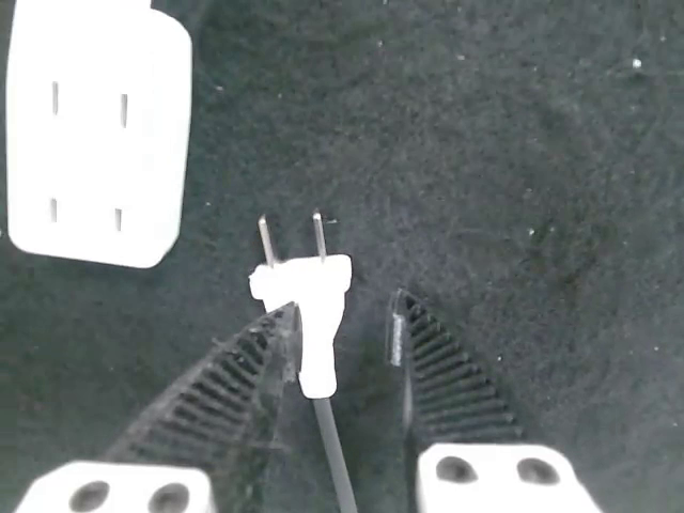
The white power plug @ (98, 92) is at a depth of 3.5 inches.
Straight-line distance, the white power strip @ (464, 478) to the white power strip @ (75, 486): 2.3 inches.
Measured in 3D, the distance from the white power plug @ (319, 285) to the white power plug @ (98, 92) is 2.5 inches.
